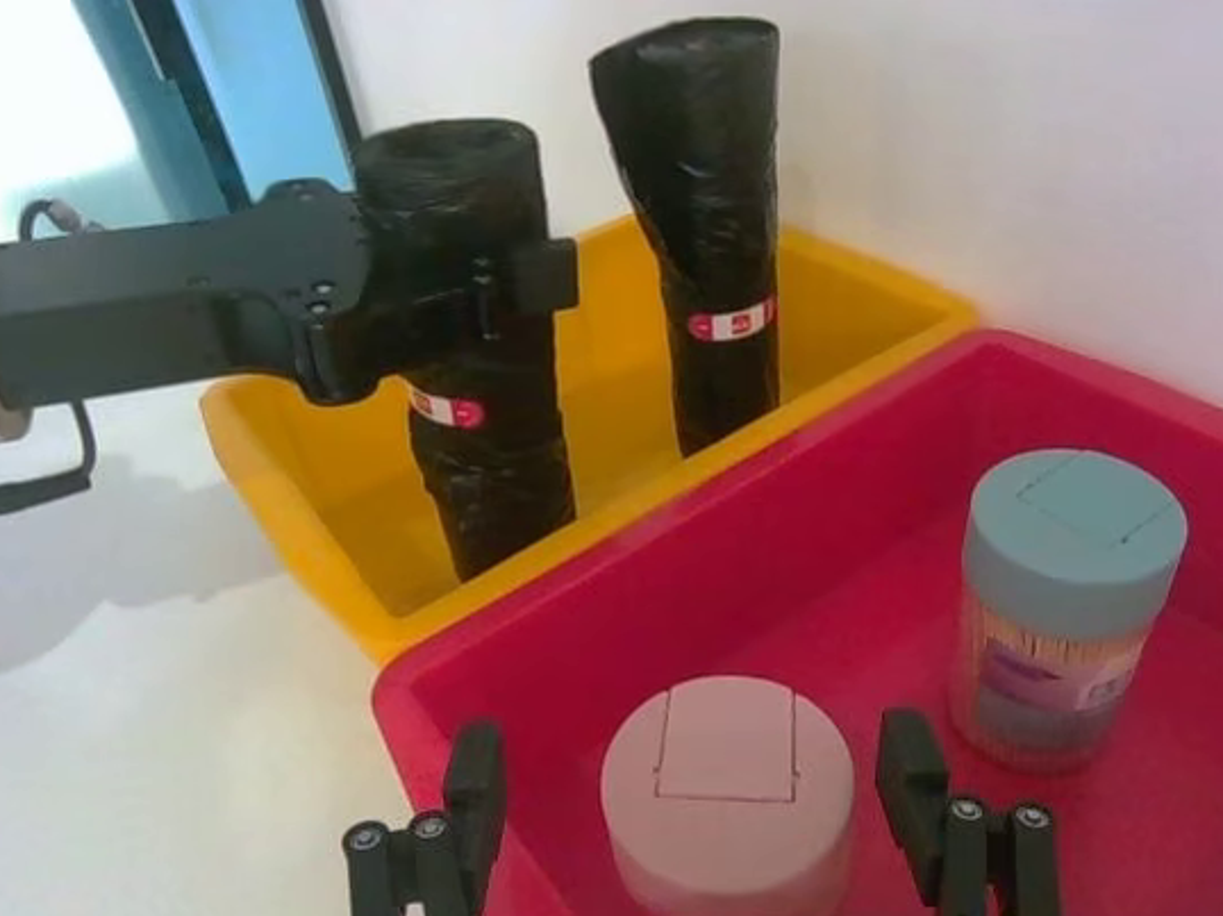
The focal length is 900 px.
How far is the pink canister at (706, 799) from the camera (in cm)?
17.1
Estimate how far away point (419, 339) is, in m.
0.238
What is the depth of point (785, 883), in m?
0.157
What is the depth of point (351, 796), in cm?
28.0
